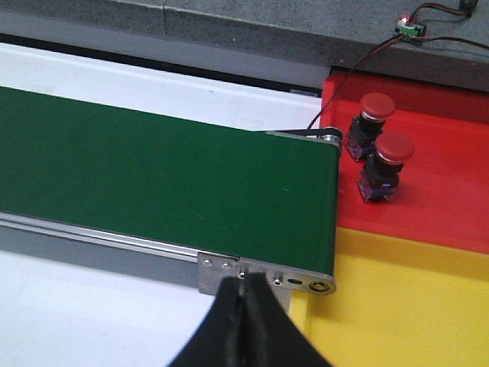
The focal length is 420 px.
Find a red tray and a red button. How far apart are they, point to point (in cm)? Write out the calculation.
Red tray: pixel (453, 200), depth ≈ 48.0 cm
Red button: pixel (377, 105), depth ≈ 45.8 cm
Difference across the image ≈ 13.9 cm
Depth difference = 48.0 - 45.8 = 2.2 cm
Distance = √(difference across the image² + depth difference²) = √(13.9² + 2.2²) = 14.1 cm
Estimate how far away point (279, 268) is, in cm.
33.6
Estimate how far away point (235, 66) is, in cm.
57.7
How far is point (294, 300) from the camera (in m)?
0.36
